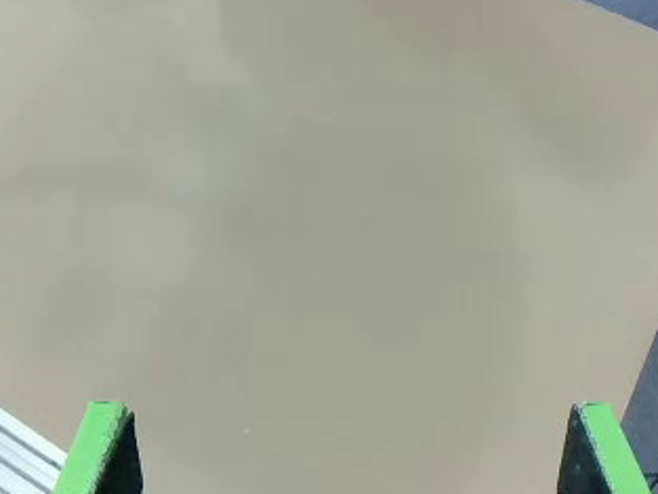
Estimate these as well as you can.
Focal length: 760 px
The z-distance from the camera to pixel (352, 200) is 66.3 centimeters.
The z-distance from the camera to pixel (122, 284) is 66.2 centimeters.
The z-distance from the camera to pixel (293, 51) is 71.2 centimeters.
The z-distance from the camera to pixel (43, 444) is 76.6 centimeters.
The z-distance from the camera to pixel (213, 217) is 67.2 centimeters.
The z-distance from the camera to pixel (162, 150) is 69.6 centimeters.
